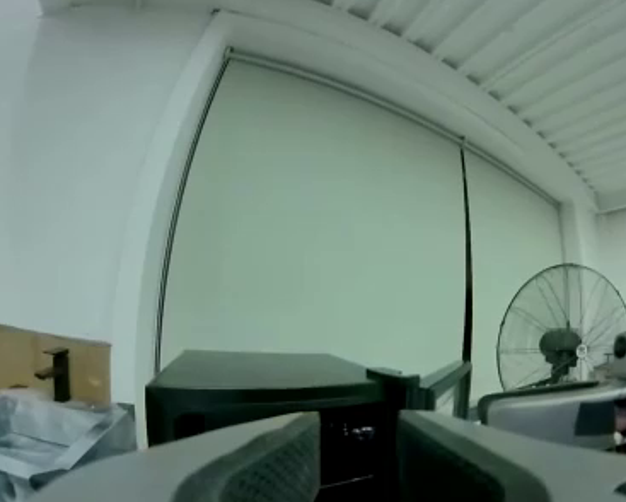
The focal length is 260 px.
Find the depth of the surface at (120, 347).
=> Approximately 76.6 cm
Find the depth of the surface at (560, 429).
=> Approximately 7.2 cm
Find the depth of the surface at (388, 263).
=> Approximately 136.4 cm
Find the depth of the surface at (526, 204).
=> Approximately 195.9 cm
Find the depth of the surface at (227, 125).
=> Approximately 128.0 cm
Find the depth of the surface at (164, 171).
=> Approximately 95.0 cm
